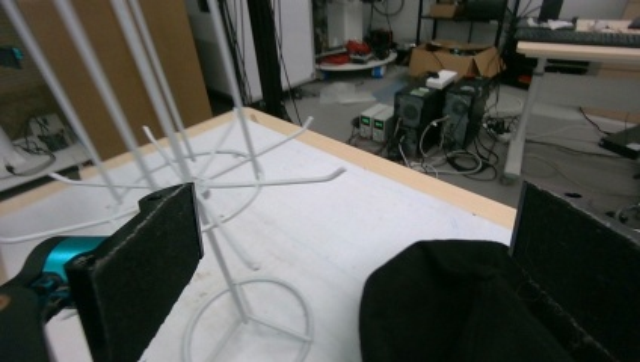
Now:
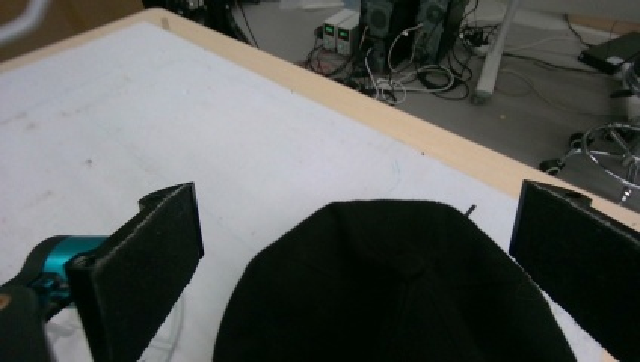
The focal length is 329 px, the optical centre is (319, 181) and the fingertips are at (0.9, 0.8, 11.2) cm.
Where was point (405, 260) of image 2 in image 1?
[480, 269]
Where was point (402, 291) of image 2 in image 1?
[482, 286]
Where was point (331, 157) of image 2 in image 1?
[404, 216]
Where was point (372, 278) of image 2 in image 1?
[458, 283]
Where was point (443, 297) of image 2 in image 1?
[510, 290]
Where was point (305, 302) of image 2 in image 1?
[414, 299]
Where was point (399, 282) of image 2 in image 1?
[480, 281]
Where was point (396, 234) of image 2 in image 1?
[469, 259]
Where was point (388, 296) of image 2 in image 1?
[473, 291]
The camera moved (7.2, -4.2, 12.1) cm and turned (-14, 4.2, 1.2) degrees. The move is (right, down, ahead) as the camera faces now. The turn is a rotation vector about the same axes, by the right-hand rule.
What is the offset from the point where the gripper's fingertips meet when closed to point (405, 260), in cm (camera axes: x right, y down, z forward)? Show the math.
In image 1: (480, 269)
Lens distortion: small
With the camera's turn undone = (480, 269) rotated by (14, -4.2, -1.2) degrees = (447, 182)
Disparity in y = 182 - 260 = -78 px
Pixels from centre = 182 - 181 = 1 px
Depth = (focal length * move down - pixels from centre * move ahead) / disparity = (329 * (-4.2) - 1 * 12.1) / (-78) = (-1381.8 - 12.1) / (-78) = -1393.9 / (-78) = 17.9 cm
Right of the camera = (x - centre x) * depth / focal length = (405 - 319) * 17.9 / 329 = 4.7 cm
Down from the camera = (y - centre y) * depth / focal length = (260 - 181) * 17.9 / 329 = 4.3 cm
From the fingertips = (right, down, depth) - fingertips = (4.7, 4.3, 17.9) - (0.9, 0.8, 11.2) = (3.8, 3.5, 6.7) cm
Is that point where the fingertips would close? no
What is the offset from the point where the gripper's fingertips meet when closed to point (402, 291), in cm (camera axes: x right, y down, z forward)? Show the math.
In image 1: (482, 286)
Lens distortion: small
With the camera's turn undone = (482, 286) rotated by (14, -4.2, -1.2) degrees = (448, 197)
Disparity in y = 197 - 291 = -94 px
Pixels from centre = 197 - 181 = 16 px
Depth = (focal length * move down - pixels from centre * move ahead) / disparity = (329 * (-4.2) - 16 * 12.1) / (-94) = (-1381.8 - 193.6) / (-94) = -1575.4 / (-94) = 16.8 cm
Right of the camera = (x - centre x) * depth / focal length = (402 - 319) * 16.8 / 329 = 4.2 cm
Down from the camera = (y - centre y) * depth / focal length = (291 - 181) * 16.8 / 329 = 5.6 cm
From the fingertips = (right, down, depth) - fingertips = (4.2, 5.6, 16.8) - (0.9, 0.8, 11.2) = (3.3, 4.8, 5.6) cm
Is that point where the fingertips would close? no
